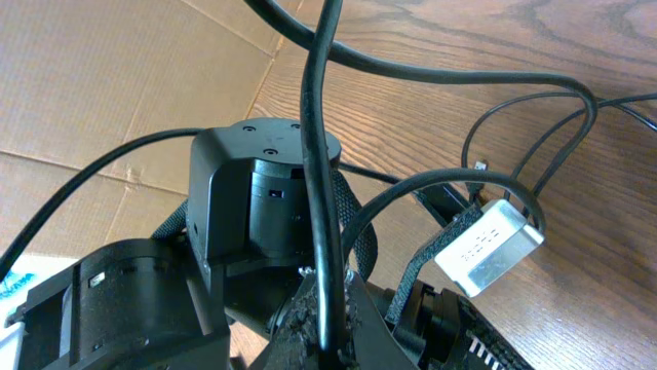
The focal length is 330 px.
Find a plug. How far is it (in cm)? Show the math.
Location: (500, 237)
Edges: (455, 281), (522, 215)
Size in the image = sqrt((522 - 455)^2 + (281 - 215)^2) = 94 px
Real size: about 4.1 cm
Depth = focal length * real size / size in the image = 330 * 4.1 / 94 = 14.4 cm
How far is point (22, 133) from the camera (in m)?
0.583
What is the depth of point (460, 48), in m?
0.421
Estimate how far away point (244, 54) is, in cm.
74.5
